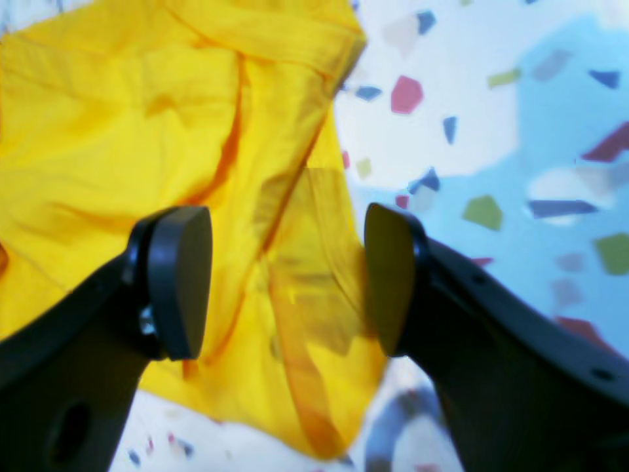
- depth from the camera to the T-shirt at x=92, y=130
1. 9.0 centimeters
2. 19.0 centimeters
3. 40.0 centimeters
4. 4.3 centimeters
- 2
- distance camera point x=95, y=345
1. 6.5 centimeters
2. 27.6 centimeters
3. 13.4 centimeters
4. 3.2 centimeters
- 1
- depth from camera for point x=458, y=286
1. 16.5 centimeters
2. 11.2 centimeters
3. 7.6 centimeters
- 3
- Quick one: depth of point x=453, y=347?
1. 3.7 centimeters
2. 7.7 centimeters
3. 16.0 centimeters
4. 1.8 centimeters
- 2
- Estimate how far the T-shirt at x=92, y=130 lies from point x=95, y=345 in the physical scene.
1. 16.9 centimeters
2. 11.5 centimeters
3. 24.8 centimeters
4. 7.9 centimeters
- 1
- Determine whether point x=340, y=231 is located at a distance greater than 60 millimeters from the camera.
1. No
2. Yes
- 2
